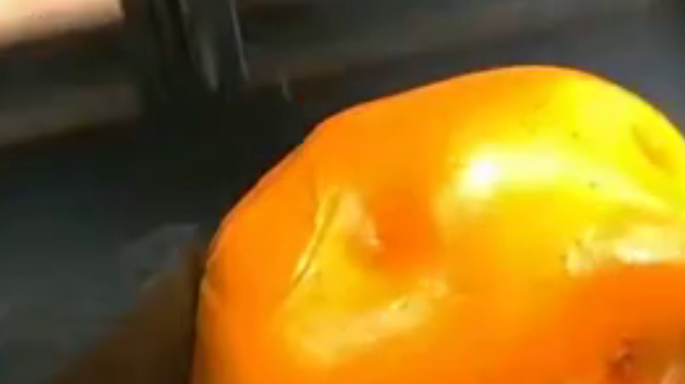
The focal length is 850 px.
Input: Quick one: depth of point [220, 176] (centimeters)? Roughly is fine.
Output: around 22 centimeters
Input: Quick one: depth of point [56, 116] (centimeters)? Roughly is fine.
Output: around 20 centimeters
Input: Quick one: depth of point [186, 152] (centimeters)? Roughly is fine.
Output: around 22 centimeters
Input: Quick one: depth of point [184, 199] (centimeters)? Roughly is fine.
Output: around 22 centimeters
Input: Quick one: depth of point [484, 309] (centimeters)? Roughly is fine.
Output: around 9 centimeters
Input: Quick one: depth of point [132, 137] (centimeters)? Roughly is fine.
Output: around 22 centimeters
